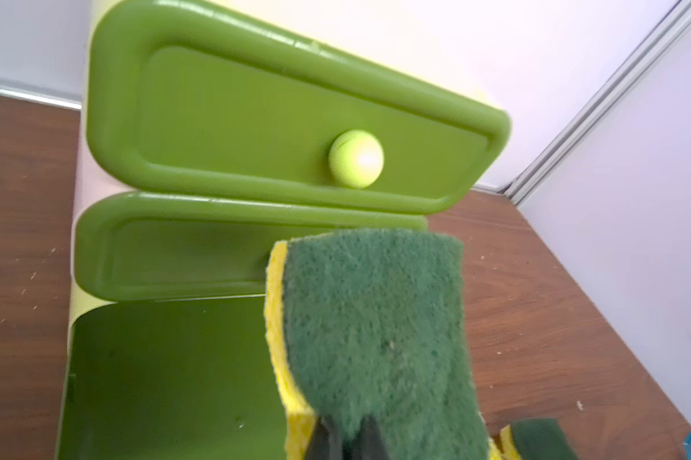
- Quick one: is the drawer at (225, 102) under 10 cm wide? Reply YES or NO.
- YES
